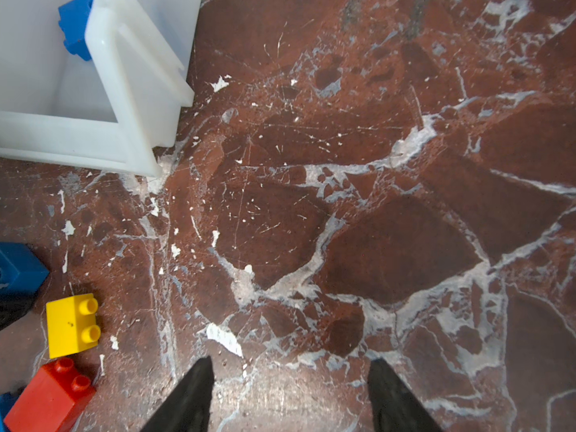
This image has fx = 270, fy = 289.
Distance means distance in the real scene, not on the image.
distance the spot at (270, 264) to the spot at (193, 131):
10.1 cm.
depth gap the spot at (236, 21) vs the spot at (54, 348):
2.9 cm.
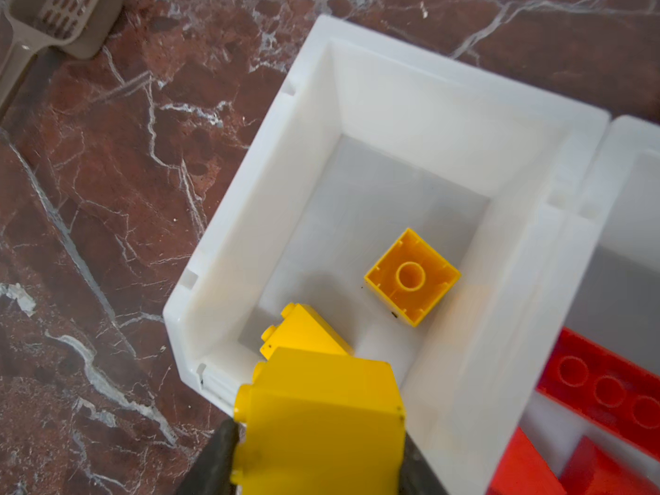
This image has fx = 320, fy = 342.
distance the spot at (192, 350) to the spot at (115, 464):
12.6 cm.
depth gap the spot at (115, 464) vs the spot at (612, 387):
4.3 cm.
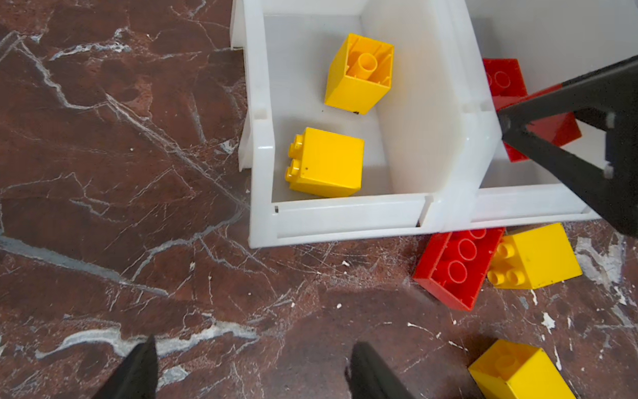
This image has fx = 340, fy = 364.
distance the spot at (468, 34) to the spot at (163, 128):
19.5 cm.
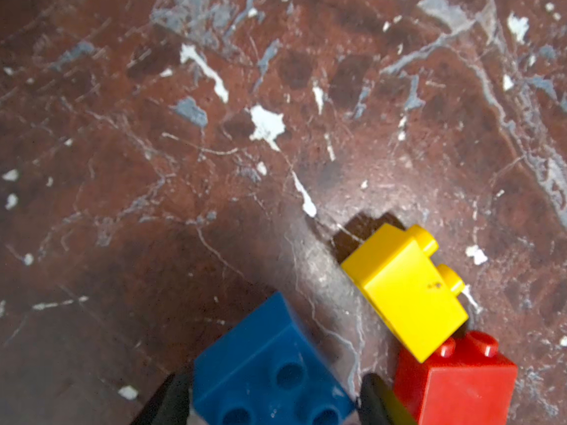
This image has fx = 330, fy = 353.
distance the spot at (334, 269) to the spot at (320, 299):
1.0 cm.
